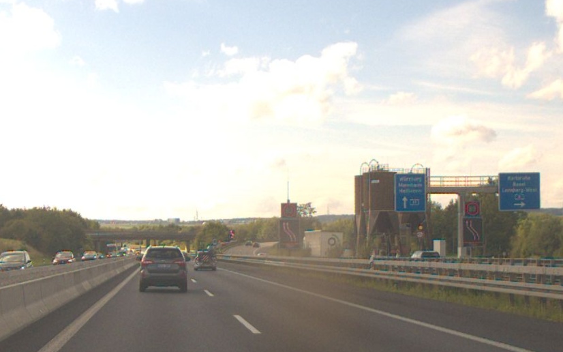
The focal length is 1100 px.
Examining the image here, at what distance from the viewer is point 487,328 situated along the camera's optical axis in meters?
22.8

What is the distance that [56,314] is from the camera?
2582 centimetres

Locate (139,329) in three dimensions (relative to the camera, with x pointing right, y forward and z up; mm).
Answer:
(-2800, 21499, -2890)

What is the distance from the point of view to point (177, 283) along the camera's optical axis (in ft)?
135

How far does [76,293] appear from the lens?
3490 centimetres

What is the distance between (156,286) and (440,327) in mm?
19544

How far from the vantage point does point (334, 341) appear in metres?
19.2

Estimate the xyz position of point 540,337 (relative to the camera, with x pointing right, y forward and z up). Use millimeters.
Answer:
(4645, 20220, -2782)

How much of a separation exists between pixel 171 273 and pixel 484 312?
15.0 m

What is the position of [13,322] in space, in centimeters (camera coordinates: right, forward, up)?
(-502, 2023, -261)

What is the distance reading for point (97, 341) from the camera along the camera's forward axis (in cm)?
1852

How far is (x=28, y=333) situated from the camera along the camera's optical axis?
783 inches

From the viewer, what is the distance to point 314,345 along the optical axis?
59.9 feet

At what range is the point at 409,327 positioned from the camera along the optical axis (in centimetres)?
2281
